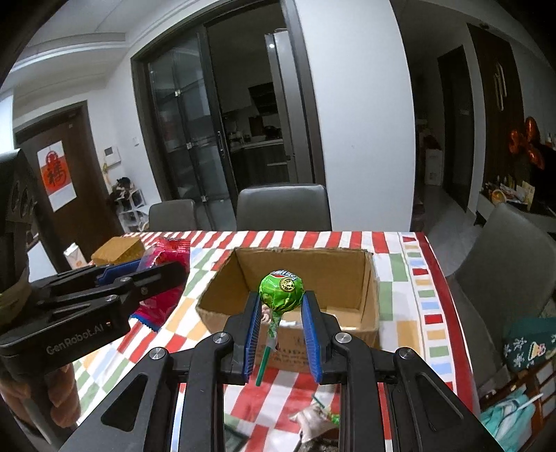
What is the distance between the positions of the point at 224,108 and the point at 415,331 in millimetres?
4018

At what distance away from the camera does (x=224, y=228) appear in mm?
2021

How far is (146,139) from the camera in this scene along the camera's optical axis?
1.55 metres

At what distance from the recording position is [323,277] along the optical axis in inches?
14.13

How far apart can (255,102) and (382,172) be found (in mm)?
2864

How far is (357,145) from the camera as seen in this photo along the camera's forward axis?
1152 millimetres

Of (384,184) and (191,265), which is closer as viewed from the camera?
(191,265)

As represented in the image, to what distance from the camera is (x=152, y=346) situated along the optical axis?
1.223ft

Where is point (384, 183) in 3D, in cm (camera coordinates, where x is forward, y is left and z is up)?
(122.0, -66.0, 36.0)

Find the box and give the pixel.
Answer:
[306,278]

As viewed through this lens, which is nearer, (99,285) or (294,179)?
(99,285)

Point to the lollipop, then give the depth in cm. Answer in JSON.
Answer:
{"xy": [281, 289], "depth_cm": 11.4}

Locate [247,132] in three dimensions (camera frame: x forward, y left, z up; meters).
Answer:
(3.505, 0.600, 1.926)

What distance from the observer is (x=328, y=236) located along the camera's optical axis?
0.65 meters

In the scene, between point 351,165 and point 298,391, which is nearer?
point 298,391

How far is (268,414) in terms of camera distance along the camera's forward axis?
243 mm

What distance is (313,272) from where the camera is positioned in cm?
35.8

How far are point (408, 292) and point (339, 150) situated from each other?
104.5cm

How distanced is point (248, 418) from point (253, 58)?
3.99 metres
